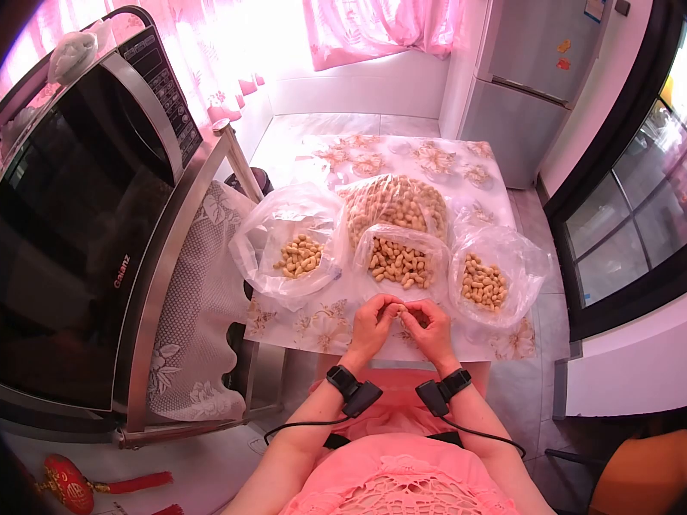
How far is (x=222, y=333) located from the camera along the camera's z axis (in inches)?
19.65

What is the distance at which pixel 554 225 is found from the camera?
110.4 cm

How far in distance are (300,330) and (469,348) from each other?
13.18 inches

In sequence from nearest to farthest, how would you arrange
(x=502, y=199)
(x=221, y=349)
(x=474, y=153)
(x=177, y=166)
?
(x=177, y=166), (x=221, y=349), (x=502, y=199), (x=474, y=153)

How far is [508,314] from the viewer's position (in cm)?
45.2

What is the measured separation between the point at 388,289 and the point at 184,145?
0.46 meters

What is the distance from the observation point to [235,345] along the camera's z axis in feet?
2.07

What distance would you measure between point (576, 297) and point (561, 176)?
0.65 metres

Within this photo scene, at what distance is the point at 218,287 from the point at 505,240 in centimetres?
56.3

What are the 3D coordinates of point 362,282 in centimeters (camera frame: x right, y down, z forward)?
(3.6, 4.9, 50.9)

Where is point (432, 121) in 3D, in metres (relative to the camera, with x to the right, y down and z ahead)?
(0.603, -0.933, 1.559)

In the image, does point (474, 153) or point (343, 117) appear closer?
point (474, 153)

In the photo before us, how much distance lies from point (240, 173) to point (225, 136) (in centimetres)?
10.4

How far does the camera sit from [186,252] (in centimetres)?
40.0

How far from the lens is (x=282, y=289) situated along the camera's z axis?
1.496 feet

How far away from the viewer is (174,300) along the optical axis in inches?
14.33

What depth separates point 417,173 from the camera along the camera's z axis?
0.65 m

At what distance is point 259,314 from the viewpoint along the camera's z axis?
519 mm

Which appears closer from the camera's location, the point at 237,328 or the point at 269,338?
the point at 269,338

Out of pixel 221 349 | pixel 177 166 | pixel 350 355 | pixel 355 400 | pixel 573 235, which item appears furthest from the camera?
pixel 573 235

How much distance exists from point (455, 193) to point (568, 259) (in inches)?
37.46

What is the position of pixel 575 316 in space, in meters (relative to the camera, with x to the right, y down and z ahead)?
(1.157, 0.308, 0.910)

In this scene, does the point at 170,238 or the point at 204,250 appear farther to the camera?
the point at 204,250
